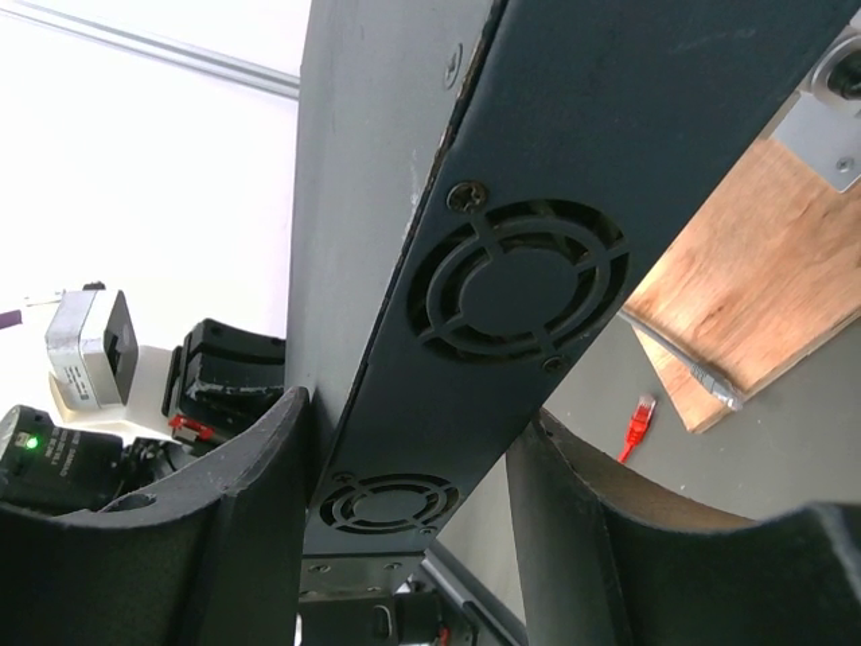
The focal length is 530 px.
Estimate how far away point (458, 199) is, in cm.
7.0
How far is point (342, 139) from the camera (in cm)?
15.3
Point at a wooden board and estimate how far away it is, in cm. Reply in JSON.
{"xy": [758, 283], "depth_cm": 34.9}
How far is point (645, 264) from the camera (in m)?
0.085
